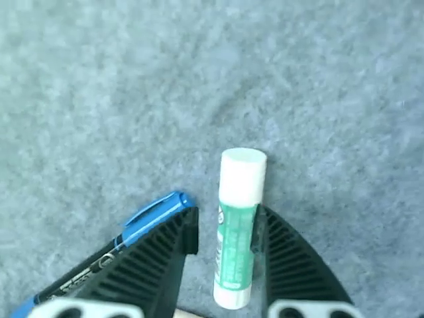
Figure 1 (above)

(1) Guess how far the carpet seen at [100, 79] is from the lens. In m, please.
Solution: 0.136
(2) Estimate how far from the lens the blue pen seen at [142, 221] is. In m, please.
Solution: 0.150
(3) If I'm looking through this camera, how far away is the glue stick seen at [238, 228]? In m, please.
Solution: 0.135
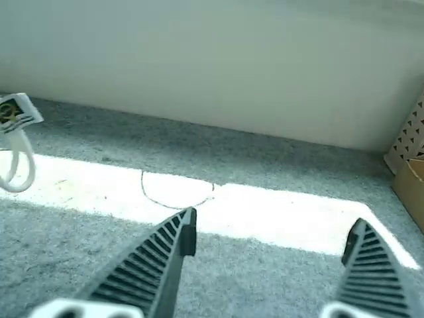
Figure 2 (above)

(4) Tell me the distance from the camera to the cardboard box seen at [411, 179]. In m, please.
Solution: 0.424
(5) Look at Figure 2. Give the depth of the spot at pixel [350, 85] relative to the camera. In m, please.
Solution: 0.470
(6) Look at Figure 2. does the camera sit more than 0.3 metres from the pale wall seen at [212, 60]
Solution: Yes.
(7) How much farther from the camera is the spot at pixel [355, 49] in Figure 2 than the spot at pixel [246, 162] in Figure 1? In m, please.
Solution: 0.312
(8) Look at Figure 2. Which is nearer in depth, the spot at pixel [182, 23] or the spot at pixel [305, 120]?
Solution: spot at pixel [182, 23]
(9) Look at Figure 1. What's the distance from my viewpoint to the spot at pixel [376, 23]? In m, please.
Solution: 0.120
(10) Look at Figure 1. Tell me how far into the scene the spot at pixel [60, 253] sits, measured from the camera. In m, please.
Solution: 0.170
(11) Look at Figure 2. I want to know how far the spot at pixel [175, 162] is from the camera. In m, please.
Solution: 0.421
